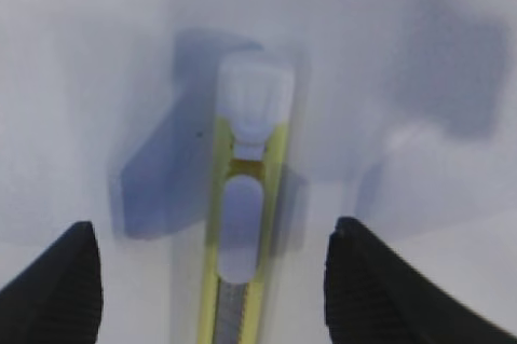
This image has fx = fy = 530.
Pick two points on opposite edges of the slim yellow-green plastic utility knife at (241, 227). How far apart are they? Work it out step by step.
Physical size: about 1.4 cm
Opposite edges: (208, 225), (272, 230)
Apparent size = sqrt((272 - 208)^2 + (230 - 225)^2) = 64 px
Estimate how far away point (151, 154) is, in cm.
12.1
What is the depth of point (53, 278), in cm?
9.1
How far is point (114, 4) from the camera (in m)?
0.11
